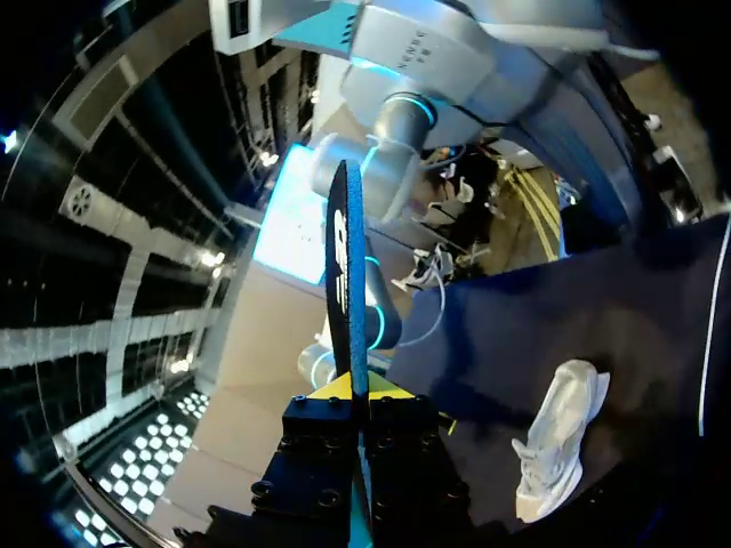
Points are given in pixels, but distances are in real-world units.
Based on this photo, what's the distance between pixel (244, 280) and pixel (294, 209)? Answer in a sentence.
In the real scene, pixel (244, 280) and pixel (294, 209) are separated by 3.1 ft, point to point.
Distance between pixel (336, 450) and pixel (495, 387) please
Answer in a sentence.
The segment joining pixel (336, 450) and pixel (495, 387) has a length of 1.8 ft.
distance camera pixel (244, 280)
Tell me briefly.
Pixel (244, 280) is at a depth of 7.2 ft.
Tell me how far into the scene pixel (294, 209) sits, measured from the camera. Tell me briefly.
The camera is separated from pixel (294, 209) by 5.9 ft.
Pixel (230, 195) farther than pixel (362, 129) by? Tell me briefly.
The range offset of pixel (230, 195) beyond pixel (362, 129) is 9.6 ft.
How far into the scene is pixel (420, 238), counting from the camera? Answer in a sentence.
From the look of it, pixel (420, 238) is 7.2 ft from the camera.
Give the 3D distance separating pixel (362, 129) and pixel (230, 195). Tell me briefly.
The distance from pixel (362, 129) to pixel (230, 195) is 14.9 ft.
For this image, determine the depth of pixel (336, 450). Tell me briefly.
The image puts pixel (336, 450) at a depth of 0.2 ft.
